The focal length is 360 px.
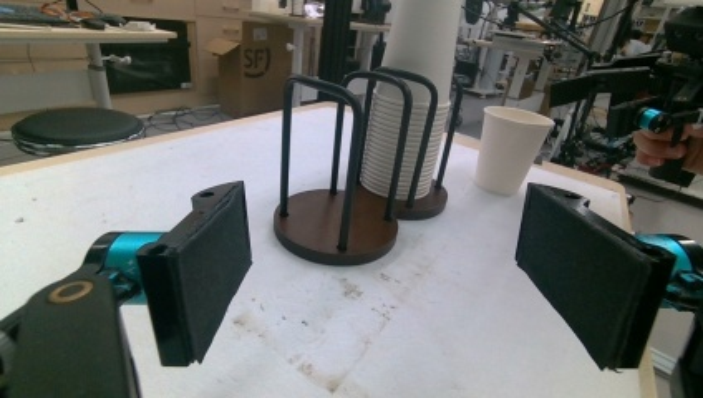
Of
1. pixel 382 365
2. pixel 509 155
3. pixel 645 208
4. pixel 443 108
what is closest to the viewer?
pixel 382 365

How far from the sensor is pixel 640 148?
1.116ft

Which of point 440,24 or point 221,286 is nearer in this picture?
point 221,286

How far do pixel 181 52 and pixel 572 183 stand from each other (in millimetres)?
2798

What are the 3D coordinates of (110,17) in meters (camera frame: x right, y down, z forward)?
(-0.981, -0.738, 1.450)

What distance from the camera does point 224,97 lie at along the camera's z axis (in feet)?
9.060

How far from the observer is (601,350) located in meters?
0.073

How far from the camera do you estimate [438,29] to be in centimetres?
29.9

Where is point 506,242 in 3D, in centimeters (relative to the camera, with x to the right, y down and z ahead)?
(14.5, 4.1, 33.6)

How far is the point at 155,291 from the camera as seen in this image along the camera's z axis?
0.068 meters

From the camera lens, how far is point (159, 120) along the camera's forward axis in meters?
2.489

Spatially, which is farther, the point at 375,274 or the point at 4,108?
the point at 4,108

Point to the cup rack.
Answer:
(349, 224)

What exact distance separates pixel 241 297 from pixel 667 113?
0.330 metres

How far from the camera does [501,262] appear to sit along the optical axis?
12.01 inches

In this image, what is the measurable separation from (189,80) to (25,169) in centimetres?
266.8

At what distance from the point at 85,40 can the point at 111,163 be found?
1.221m

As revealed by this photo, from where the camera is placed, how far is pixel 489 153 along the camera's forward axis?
1.384 ft
